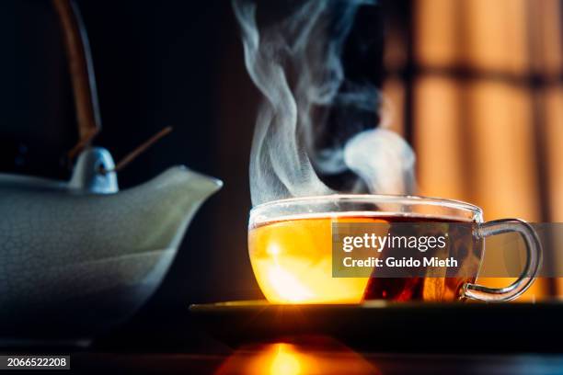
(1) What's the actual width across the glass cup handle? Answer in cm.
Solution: Close to 3.0 centimeters.
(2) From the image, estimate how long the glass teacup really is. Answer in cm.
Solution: 11.9 centimeters end to end.
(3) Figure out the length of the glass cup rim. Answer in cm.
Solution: Estimated 9.2 centimeters.
